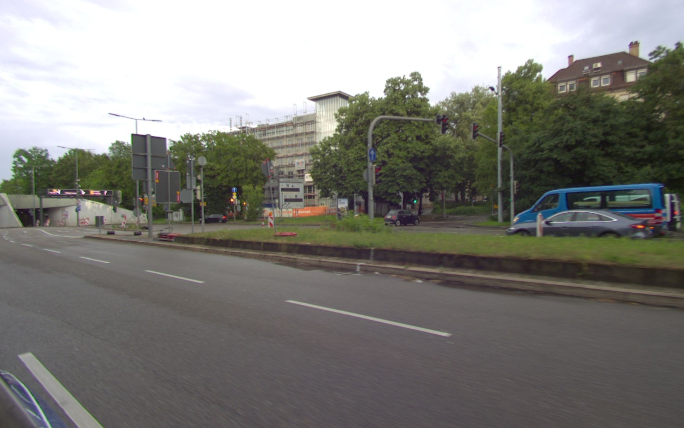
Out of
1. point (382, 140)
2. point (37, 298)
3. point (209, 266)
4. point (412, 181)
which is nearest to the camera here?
point (37, 298)

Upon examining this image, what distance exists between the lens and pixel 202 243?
17033 millimetres

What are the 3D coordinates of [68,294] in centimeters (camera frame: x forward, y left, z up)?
(848, 580, -165)

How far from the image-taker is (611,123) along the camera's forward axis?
998 inches

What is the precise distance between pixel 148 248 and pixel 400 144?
34063 millimetres

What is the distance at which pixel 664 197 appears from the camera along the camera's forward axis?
14.8 meters

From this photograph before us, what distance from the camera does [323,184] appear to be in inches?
1932

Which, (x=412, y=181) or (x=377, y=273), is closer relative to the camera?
(x=377, y=273)

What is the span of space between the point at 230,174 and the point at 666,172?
5378 centimetres

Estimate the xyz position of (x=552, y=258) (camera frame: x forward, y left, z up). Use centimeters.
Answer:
(796, -428, -88)

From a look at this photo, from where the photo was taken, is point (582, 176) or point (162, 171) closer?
point (162, 171)

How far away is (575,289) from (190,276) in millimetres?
8895

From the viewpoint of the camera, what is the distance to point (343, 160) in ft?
166

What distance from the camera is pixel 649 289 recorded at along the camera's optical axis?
6624 mm

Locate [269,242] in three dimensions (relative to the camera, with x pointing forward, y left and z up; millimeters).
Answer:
(14620, 2673, -1012)

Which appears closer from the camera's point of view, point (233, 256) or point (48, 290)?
point (48, 290)

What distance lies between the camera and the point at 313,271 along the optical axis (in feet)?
37.4

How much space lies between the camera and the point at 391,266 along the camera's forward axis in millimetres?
10230

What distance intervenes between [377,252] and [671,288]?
6180 mm

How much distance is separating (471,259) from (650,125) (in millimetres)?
26253

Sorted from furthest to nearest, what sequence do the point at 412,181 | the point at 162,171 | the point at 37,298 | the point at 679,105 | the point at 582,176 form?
the point at 412,181 > the point at 582,176 > the point at 679,105 > the point at 162,171 > the point at 37,298

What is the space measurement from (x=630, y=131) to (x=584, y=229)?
718 inches

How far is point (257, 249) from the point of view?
14389mm
